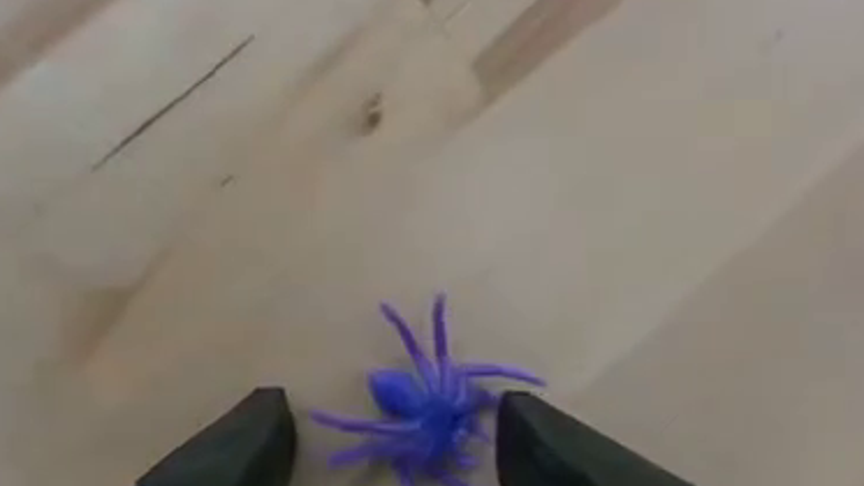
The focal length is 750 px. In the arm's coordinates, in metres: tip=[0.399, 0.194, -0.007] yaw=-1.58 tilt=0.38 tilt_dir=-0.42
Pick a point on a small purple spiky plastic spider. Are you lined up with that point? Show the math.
Small purple spiky plastic spider: pixel (420, 410)
Going straight down, the gripper lands at: (400, 430)
Offset right in the picture ≈ 0.003 m
Offset up in the picture ≈ 0.003 m
Picture right, in the arm's axes = (cos(yaw), sin(yaw)) = (cos(-1.58), sin(-1.58)) = (-0.009, -1.000)
Picture up, in the arm's axes = (-sin(yaw), cos(yaw)) = (1.000, -0.009)
Move = offset right × picture right + offset up × picture up = 0.003 × (-0.009, -1.000) + 0.003 × (1.000, -0.009) = (0.003, -0.003) m
Goal = tip + move = (0.399, 0.194) + (0.003, -0.003) = (0.402, 0.191) m
Length of the move = √(0.003² + (-0.003)²) = 0.004 m
Lined up (within 0.02 m)? 0.004 < 0.02, so yes
